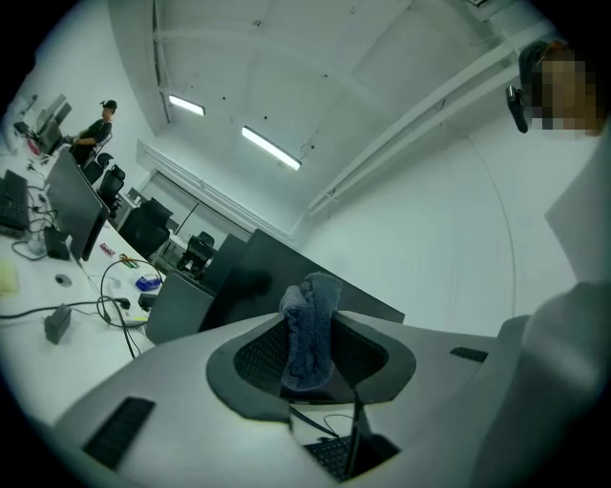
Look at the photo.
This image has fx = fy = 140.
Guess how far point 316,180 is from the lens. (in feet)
9.8 feet
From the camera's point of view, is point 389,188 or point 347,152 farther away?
point 347,152
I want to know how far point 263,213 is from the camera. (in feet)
10.6 feet
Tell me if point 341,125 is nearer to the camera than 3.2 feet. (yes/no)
no
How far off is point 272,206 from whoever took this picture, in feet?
10.9 feet
